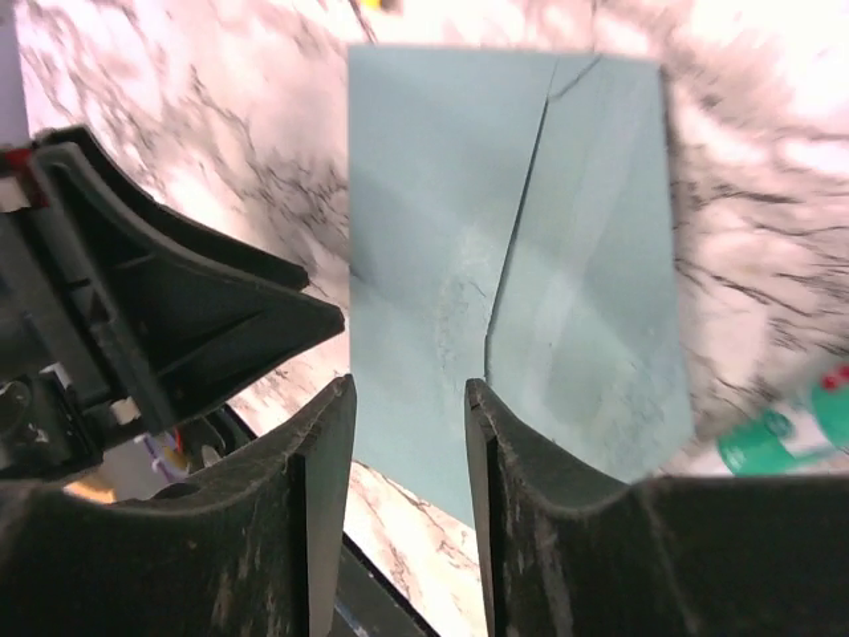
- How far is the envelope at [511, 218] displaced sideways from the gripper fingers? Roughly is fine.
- right: 0.04 metres
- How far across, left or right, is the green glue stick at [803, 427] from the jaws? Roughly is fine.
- right: 0.11 metres
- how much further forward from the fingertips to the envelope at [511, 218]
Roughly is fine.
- 0.08 metres
